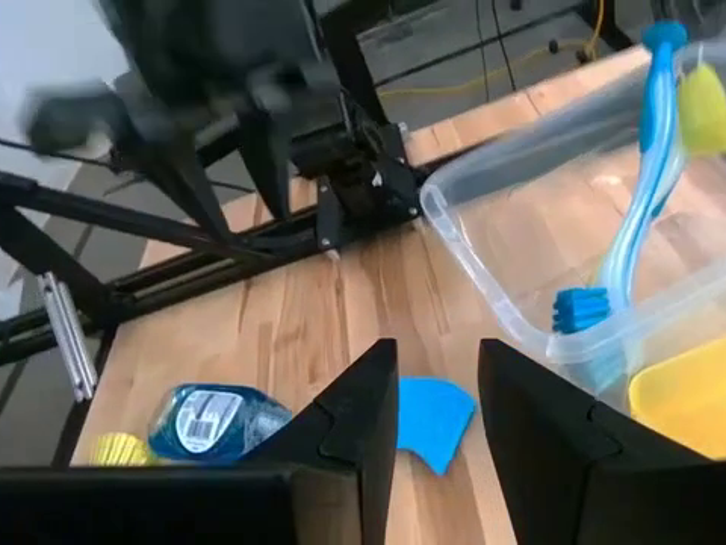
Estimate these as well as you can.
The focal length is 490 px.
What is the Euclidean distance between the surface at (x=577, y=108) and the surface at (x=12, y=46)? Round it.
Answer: 3.43 metres
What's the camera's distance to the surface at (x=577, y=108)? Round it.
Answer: 0.36 metres
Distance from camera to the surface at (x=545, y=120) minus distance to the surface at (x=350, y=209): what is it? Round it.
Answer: -0.21 metres
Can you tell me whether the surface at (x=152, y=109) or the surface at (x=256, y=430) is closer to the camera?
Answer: the surface at (x=152, y=109)
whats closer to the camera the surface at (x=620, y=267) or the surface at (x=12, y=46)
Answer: the surface at (x=620, y=267)
